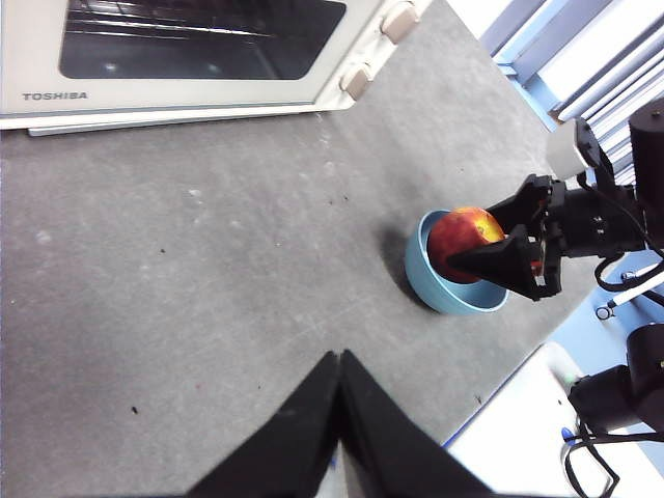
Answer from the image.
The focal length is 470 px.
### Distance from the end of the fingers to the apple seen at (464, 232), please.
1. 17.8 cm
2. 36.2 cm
2

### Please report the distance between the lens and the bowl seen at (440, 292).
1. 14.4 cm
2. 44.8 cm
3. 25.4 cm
2

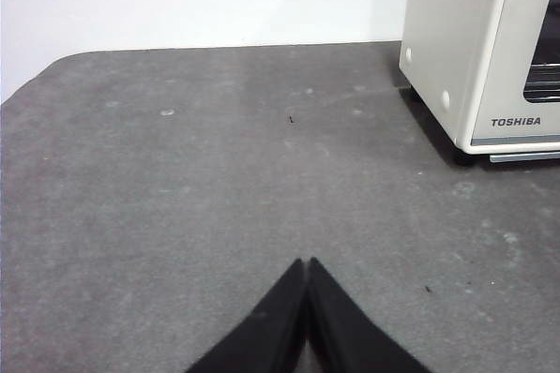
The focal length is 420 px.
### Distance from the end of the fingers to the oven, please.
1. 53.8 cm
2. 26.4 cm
2

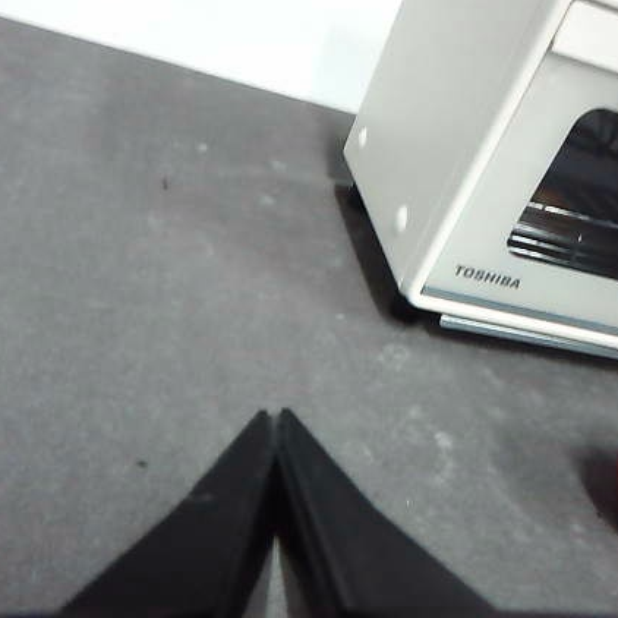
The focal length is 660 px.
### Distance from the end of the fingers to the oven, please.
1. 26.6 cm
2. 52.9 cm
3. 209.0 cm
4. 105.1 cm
1

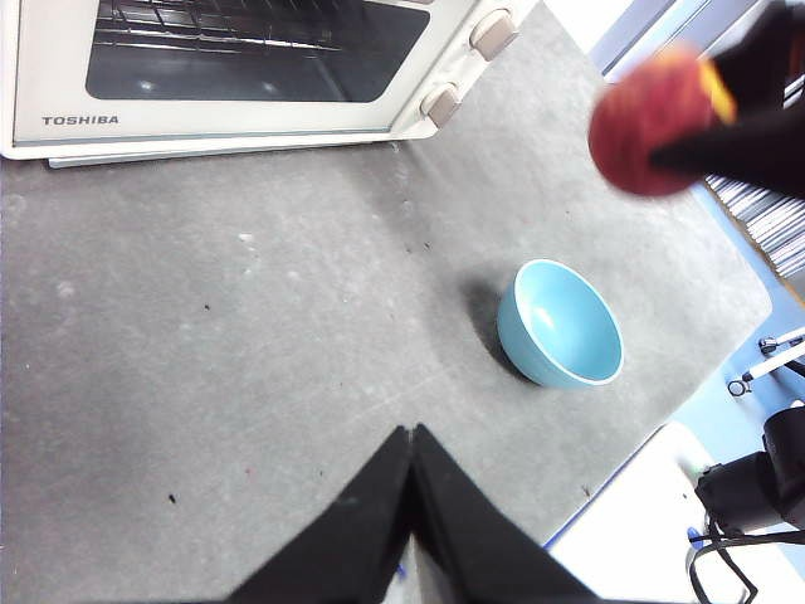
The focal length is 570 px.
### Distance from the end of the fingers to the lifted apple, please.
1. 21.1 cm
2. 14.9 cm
1

